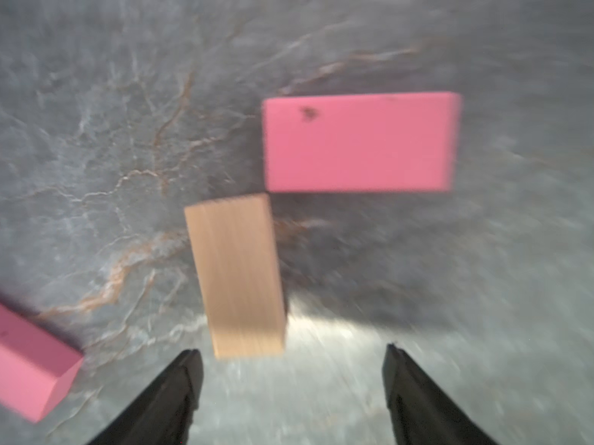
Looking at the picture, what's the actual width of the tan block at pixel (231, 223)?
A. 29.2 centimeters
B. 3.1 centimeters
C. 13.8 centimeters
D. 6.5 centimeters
B.
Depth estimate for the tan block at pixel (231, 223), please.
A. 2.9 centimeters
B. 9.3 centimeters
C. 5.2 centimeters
B.
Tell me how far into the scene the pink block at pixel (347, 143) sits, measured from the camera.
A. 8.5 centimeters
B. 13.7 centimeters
A.
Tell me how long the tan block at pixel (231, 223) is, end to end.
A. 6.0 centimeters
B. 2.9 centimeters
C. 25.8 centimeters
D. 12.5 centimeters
A.
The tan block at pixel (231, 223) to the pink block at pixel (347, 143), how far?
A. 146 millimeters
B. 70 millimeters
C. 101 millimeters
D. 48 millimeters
D.
